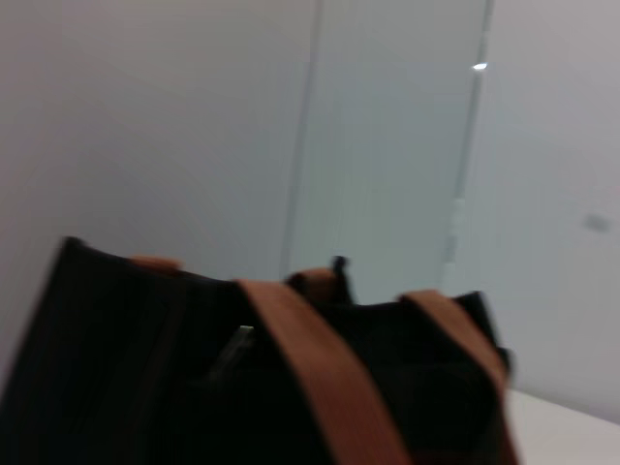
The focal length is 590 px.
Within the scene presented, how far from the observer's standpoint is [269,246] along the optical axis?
1.996 ft

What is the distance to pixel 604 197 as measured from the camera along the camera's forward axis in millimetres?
824

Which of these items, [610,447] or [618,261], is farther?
[618,261]

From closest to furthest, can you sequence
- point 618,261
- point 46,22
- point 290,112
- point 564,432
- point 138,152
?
1. point 46,22
2. point 138,152
3. point 290,112
4. point 564,432
5. point 618,261

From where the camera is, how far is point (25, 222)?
41.7 centimetres

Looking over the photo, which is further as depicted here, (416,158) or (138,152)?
(416,158)

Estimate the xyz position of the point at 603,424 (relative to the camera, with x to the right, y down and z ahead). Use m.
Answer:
(0.381, 0.241, 0.758)

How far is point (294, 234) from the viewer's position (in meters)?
0.64

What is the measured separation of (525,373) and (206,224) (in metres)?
0.57

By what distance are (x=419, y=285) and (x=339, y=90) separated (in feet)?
1.10

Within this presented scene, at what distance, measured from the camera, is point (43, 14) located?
402mm

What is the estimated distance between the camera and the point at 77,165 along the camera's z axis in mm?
438

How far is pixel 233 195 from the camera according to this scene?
1.836 ft

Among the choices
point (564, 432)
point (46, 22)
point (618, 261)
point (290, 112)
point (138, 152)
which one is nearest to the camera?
point (46, 22)

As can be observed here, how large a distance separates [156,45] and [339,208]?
294 millimetres

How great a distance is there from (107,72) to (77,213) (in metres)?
0.11

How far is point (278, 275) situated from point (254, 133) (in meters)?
0.15

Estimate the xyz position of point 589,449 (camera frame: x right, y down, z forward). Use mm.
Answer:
(320, 239, 667)

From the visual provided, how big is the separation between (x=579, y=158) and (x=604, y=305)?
20.9cm

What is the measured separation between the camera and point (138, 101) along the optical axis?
467mm

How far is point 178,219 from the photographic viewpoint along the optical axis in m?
0.52

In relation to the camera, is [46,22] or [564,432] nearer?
[46,22]

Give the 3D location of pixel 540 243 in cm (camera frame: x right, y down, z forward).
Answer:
(34.6, 1.2, 86.9)
